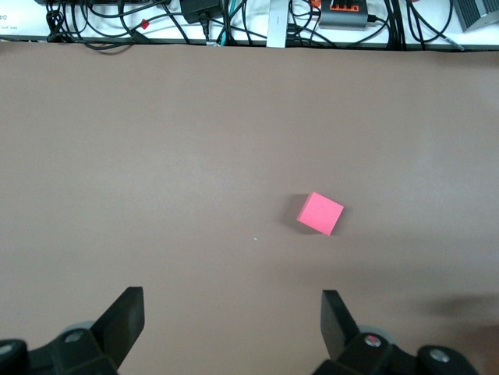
| the light pink block at x=321, y=212 approach depth from the jaw tips | 379 millimeters. |
| the light pink block at x=321, y=212 sideways distance from gripper | Right by 135 millimeters. |
